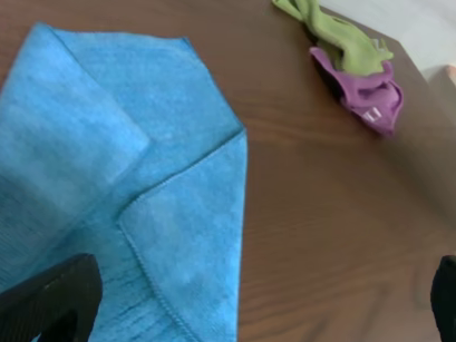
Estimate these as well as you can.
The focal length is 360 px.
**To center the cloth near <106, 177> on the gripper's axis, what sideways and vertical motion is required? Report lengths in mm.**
112 to the left and 62 down

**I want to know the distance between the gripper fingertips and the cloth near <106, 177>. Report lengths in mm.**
198

